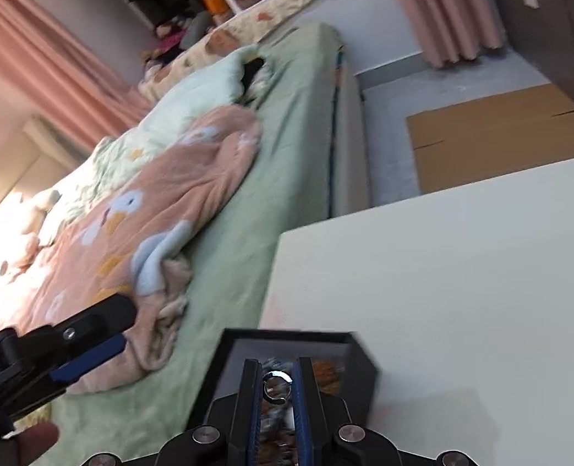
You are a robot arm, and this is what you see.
Between the surface at (377, 45) and the surface at (417, 415), the lens is nearest to the surface at (417, 415).
The distance from the camera to the surface at (73, 111) is 178 cm.
Of the surface at (38, 152) and the surface at (437, 448), the more distant from the viewpoint is the surface at (38, 152).
A straight line from the surface at (417, 415) to the surface at (73, 111) would be 234 cm long.
The range from the camera to the surface at (36, 147) is 190 cm.
The distance from the camera to the surface at (384, 27) is 138 cm.
